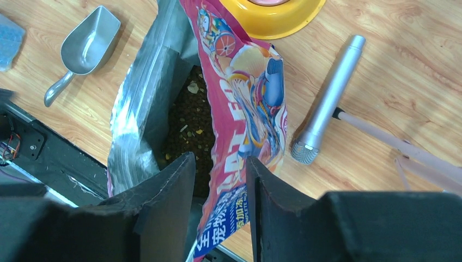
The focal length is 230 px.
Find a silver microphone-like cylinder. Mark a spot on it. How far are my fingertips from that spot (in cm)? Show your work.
Where the fingertips would meet: pixel (219, 158), depth ≈ 14.9 cm
Silver microphone-like cylinder: pixel (307, 143), depth ≈ 40.2 cm
Forward = object depth − fingertip depth = 40.2 − 14.9 = 25.3 cm
Right of the fingertips ≈ 14.1 cm
Down from the fingertips ≈ 0.5 cm
Distance = √(forward² + right² + down²) = √(25.3² + 14.1² + 0.5²) = 29.0 cm
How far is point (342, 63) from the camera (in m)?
0.393
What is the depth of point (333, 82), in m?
0.399
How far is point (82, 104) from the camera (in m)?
0.503
